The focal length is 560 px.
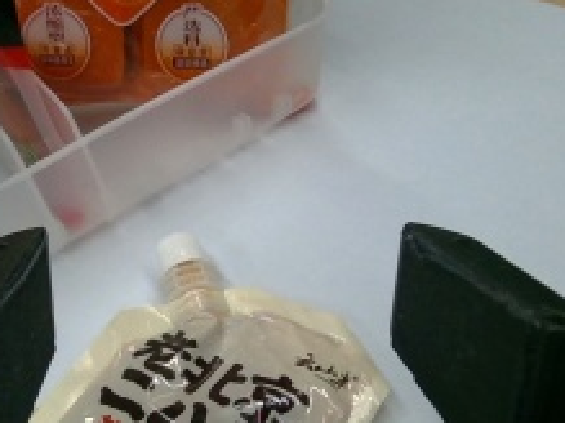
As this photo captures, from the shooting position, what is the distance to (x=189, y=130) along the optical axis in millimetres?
242

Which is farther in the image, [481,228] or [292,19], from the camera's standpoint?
[292,19]

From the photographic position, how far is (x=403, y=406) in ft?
0.59

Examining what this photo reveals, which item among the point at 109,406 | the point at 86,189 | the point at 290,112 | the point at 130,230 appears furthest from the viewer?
the point at 290,112

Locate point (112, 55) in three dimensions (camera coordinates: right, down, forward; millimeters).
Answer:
(-84, -77, 268)

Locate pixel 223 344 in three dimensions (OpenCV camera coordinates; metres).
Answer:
(-0.020, 0.044, 0.185)

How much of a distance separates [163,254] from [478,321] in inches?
5.63

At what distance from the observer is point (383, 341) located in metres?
0.20

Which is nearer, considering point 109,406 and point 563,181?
point 109,406

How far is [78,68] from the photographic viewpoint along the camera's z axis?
270 millimetres

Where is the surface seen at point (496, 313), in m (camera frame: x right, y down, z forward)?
(0.027, 0.013, 0.079)

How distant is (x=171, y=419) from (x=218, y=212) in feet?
0.35

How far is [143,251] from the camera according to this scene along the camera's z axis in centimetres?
23.4

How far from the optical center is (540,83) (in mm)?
302

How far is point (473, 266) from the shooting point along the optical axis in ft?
0.29

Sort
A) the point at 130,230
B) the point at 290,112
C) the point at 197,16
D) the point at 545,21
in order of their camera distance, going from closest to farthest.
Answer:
the point at 130,230, the point at 197,16, the point at 290,112, the point at 545,21

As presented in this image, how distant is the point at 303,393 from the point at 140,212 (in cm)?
12.1

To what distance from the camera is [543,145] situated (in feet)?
0.88

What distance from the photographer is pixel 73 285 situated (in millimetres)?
222

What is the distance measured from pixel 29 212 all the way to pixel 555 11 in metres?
0.31

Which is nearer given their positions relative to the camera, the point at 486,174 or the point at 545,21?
the point at 486,174

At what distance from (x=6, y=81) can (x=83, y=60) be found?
2.82 inches

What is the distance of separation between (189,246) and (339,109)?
127 millimetres
